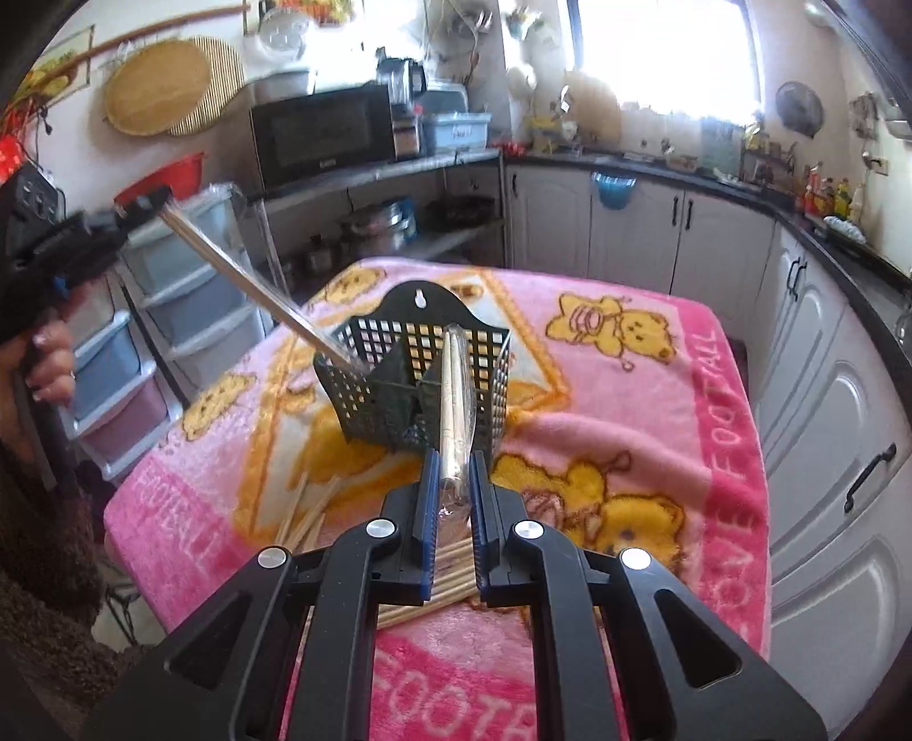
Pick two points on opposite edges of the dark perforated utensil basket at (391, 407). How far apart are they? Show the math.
Physical size ≈ 17.2 cm
Opposite edges: (400, 449), (425, 281)
Size in the image = sqrt((425 - 400)^2 + (449 - 281)^2) = 170 px
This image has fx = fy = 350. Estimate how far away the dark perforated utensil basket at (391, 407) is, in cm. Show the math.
Distance = focal length * physical size / size in the image = 350 * 17.2 / 170 = 35.4 cm
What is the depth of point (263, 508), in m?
0.317
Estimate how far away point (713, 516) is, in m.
0.249
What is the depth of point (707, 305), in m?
1.211
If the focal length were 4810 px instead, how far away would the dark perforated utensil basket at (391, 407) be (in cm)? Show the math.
Distance = focal length * physical size / size in the image = 4810 * 17.2 / 170 = 486.7 cm
